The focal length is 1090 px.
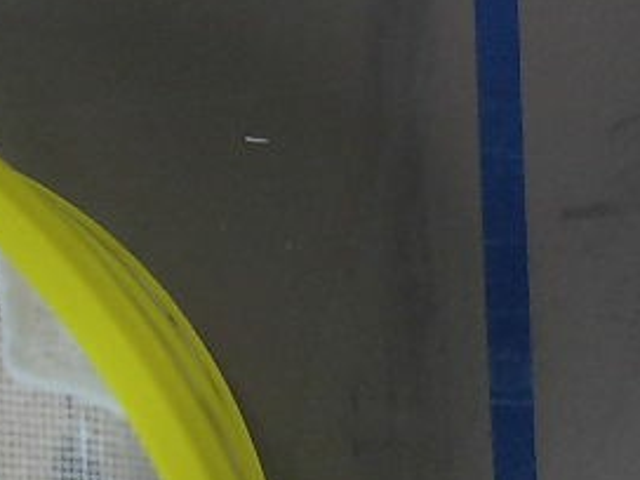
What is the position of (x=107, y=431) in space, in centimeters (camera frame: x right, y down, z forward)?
(-3.1, 2.8, 15.4)

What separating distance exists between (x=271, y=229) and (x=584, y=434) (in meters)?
0.086

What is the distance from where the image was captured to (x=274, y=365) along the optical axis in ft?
0.819

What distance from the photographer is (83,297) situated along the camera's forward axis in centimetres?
11.5

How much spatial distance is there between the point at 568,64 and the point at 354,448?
0.099 metres

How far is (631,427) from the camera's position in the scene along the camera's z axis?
0.845ft

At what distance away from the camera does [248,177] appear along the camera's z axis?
0.252m

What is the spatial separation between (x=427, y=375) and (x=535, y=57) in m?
0.076

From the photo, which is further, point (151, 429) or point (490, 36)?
point (490, 36)

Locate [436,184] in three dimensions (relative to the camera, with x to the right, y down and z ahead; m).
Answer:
(0.026, -0.012, 0.256)

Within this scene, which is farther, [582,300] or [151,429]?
[582,300]

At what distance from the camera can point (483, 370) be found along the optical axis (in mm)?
255

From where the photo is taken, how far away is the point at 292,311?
25.1 centimetres

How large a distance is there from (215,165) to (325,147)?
0.083 feet

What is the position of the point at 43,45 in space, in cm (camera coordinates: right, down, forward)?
(-6.3, -4.4, 24.9)

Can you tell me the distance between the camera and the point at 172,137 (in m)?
0.251

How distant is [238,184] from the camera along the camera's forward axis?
251mm

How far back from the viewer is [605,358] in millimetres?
258

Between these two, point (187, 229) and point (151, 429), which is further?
point (187, 229)

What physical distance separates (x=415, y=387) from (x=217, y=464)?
141 mm

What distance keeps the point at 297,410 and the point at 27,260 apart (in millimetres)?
142
